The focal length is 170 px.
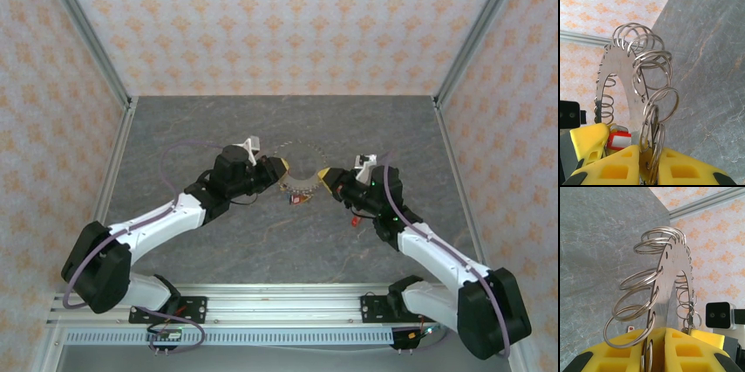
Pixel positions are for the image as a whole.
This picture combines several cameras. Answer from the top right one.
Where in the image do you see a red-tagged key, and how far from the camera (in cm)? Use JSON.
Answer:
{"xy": [618, 140], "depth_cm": 16.9}

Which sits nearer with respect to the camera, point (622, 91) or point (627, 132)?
point (627, 132)

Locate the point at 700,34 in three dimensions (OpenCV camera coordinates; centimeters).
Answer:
(11.0, -13.4, 38.2)

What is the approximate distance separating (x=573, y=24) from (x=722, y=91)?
28.28 inches

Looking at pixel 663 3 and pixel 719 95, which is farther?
pixel 663 3

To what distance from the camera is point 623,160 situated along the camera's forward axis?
73 millimetres

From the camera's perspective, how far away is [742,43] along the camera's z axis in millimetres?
268

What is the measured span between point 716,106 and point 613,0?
0.537 meters

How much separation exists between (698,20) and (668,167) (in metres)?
0.395

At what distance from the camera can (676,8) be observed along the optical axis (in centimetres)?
51.0

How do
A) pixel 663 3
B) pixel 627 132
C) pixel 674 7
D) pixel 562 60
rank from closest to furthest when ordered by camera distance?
pixel 627 132 < pixel 674 7 < pixel 663 3 < pixel 562 60

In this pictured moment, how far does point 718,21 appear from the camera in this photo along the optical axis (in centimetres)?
32.5

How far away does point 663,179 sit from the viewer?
0.061 meters

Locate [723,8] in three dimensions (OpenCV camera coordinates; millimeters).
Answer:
(136, -161, 315)

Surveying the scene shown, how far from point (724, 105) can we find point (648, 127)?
0.829 ft

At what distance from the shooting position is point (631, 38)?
0.831 meters

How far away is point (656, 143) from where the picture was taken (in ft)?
0.255

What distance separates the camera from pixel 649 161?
3.14 inches
